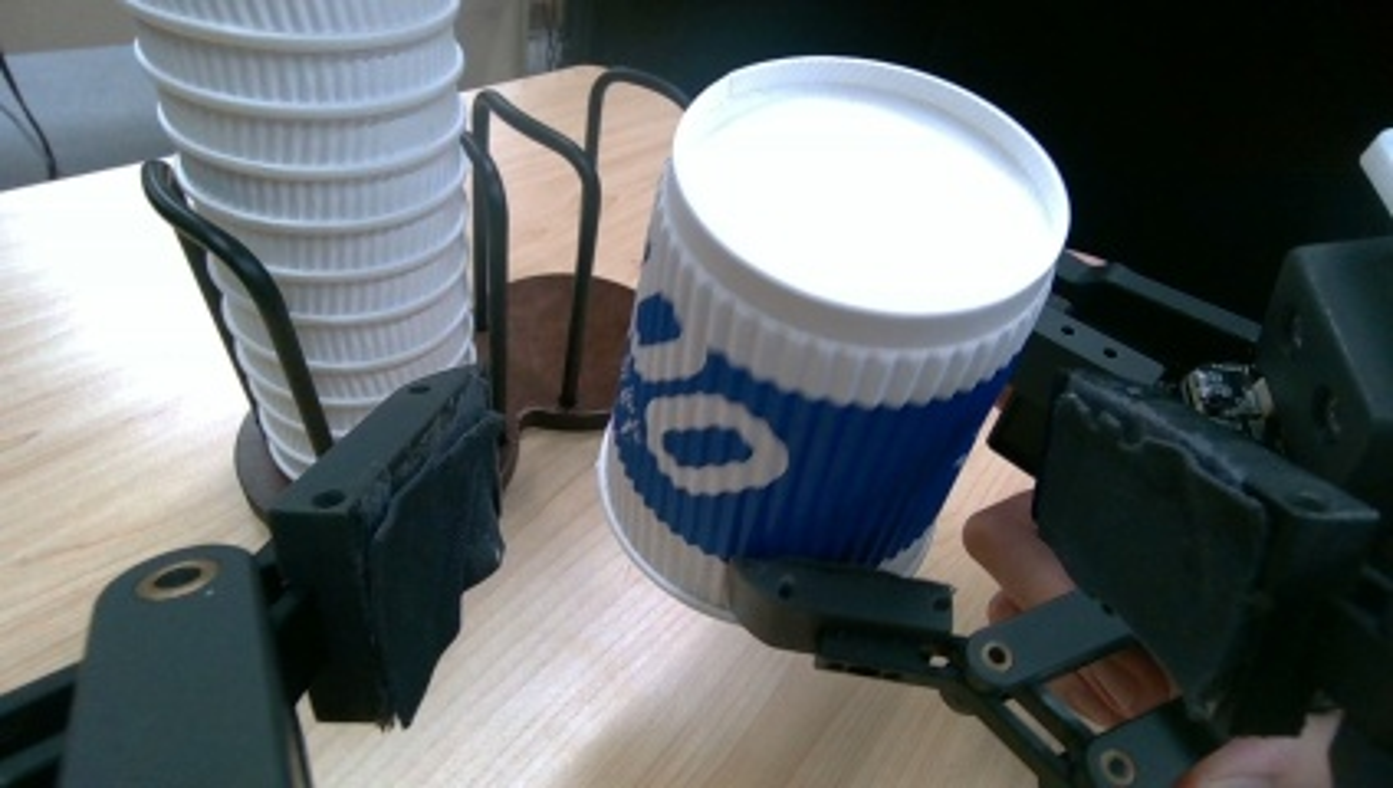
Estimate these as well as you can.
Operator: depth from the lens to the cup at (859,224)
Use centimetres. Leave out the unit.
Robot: 9.6
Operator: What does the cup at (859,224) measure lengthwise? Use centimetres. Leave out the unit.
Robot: 8.6
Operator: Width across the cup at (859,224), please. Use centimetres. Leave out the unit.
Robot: 5.5
